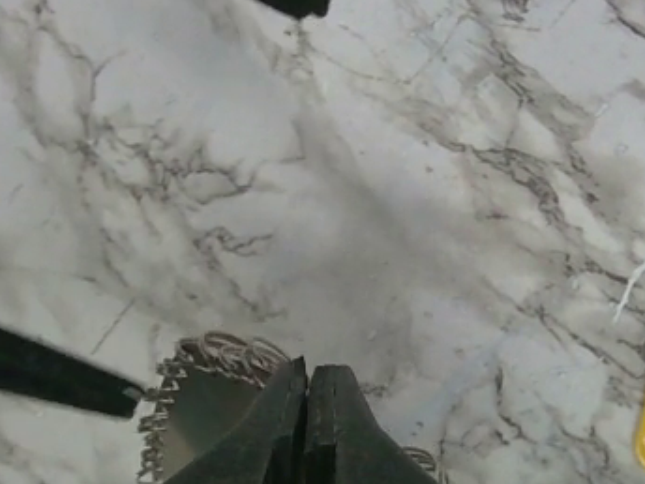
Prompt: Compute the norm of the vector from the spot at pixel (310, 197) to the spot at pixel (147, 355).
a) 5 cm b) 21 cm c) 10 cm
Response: c)

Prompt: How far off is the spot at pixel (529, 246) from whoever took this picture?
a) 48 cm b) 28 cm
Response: b)

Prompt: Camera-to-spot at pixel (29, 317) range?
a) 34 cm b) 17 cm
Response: a)

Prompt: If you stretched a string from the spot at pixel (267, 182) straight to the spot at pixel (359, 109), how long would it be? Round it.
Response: 5 cm

